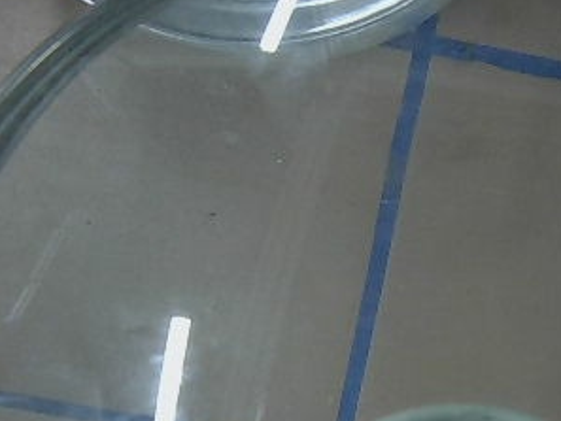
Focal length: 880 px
Camera-to-pixel (408, 238) range? Answer in m. 0.474
If you stretched a string from pixel (261, 174) straight to pixel (469, 16), how long would it be? Answer in m. 0.133
closer one? pixel (63, 178) / pixel (480, 278) pixel (63, 178)
How far is pixel (261, 174) from where the picture was taken? Answer in m. 0.454
